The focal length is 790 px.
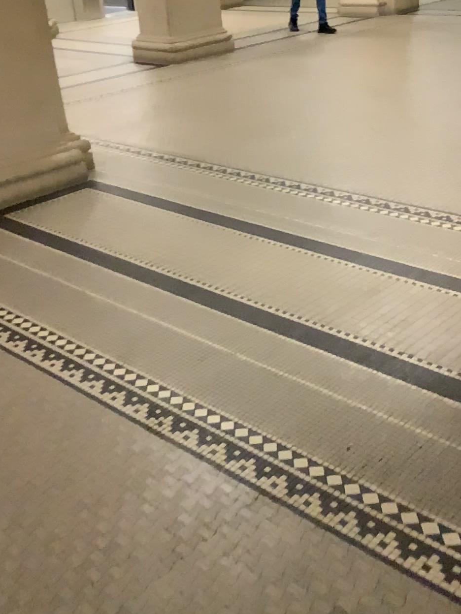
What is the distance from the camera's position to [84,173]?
197 inches

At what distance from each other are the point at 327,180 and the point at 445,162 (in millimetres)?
753

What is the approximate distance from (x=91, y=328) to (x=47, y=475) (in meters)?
0.92

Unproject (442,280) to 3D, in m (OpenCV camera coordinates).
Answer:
(0.90, -0.11, 3.31)

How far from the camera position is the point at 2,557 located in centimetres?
211

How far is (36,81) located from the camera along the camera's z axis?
4747 mm

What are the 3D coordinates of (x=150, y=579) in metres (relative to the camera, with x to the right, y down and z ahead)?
(-0.19, 0.67, 1.99)

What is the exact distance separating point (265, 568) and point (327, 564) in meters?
0.15

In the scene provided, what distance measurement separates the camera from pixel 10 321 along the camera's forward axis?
3.33 meters

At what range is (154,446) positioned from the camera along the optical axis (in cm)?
248

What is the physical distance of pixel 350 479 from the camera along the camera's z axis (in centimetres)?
225

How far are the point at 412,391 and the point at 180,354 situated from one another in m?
0.88

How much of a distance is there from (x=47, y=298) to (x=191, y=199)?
130cm

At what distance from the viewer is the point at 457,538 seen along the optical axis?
2.00 metres

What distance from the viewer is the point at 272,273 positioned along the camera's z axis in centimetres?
355

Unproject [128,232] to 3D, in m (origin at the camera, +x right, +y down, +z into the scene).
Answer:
(-0.53, -0.39, 4.13)

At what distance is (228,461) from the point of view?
93.7 inches

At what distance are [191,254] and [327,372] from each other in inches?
49.7
